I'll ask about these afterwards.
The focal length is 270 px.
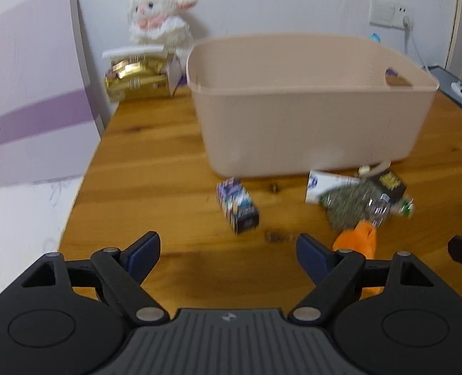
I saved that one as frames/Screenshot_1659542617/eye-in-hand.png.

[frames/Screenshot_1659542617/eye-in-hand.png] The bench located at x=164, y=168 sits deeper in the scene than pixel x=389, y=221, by 8.7 cm.
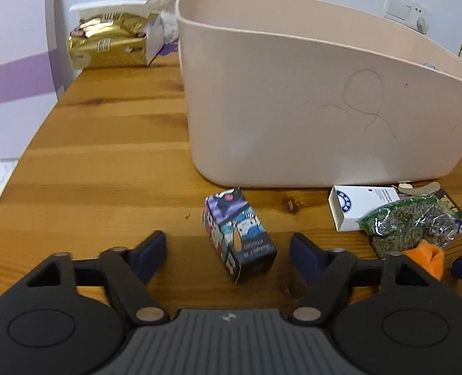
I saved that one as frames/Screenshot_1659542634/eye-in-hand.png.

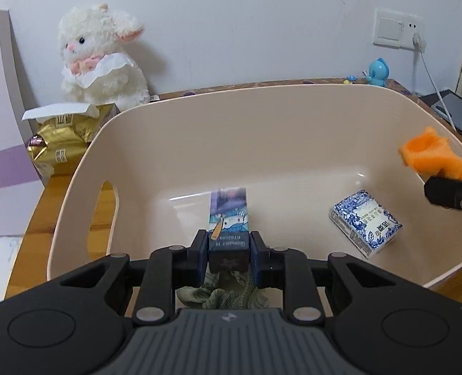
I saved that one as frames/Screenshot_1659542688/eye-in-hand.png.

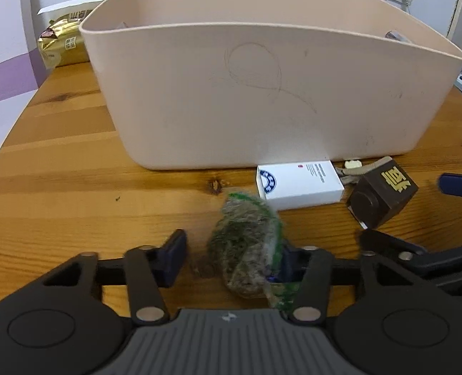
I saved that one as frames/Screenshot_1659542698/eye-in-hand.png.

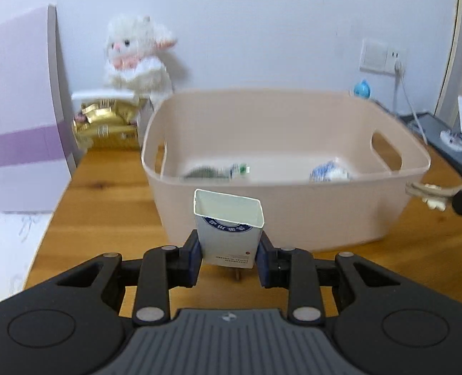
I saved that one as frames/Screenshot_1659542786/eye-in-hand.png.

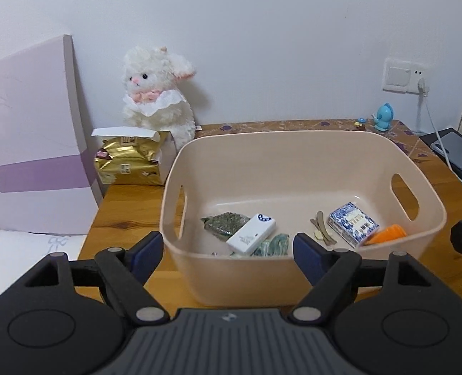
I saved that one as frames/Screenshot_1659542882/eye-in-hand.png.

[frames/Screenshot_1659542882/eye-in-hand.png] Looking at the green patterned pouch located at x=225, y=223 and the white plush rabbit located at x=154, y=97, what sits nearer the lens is the green patterned pouch.
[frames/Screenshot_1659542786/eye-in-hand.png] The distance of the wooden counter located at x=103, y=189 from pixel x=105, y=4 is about 44.0 cm.
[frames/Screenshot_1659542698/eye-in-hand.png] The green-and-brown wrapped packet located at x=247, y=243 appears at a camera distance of 13.3 cm.
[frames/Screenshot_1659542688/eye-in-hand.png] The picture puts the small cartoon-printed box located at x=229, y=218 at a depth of 15.5 cm.
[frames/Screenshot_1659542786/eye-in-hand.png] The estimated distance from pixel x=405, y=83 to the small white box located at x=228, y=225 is 86.4 cm.
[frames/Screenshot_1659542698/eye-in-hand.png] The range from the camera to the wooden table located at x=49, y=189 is 19.3 cm.
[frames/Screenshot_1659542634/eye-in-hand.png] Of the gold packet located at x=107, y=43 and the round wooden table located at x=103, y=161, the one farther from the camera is the gold packet.
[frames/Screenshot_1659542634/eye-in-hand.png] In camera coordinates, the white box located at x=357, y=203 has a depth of 18.2 cm.
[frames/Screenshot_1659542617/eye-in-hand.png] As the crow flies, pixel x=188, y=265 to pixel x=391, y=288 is 19.9 cm.
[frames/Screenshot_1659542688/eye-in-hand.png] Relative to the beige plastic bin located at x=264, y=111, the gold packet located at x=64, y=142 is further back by 7.5 cm.
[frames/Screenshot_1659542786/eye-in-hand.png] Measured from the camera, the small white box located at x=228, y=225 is 11.9 cm away.
